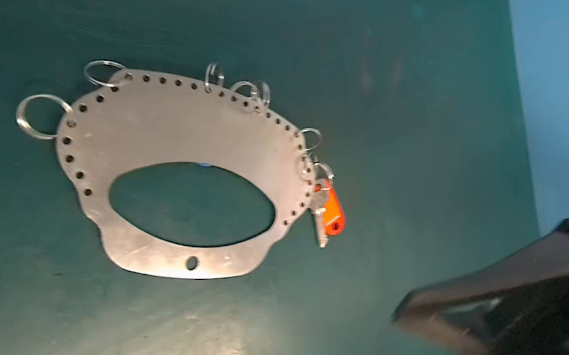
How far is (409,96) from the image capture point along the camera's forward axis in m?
0.429

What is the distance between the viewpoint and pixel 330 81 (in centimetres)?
36.8

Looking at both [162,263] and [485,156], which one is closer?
[162,263]

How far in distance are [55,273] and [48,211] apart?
3.1 cm

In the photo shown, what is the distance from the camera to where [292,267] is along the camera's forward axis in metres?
0.342

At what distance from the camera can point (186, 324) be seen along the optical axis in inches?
11.67

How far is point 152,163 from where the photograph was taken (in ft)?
0.940

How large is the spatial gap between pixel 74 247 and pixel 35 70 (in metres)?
0.091

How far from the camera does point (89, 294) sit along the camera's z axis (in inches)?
10.52

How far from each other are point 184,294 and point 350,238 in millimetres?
147

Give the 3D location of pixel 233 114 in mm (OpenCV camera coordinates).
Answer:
(-33, -42, 317)

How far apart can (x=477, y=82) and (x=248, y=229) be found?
364mm

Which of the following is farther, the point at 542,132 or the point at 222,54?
the point at 542,132

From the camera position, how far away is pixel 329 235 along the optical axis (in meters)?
0.364

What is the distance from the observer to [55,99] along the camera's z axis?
25.9cm

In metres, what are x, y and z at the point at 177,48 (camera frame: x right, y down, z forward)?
(-0.067, -0.080, 0.296)

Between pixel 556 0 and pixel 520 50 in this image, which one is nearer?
pixel 556 0
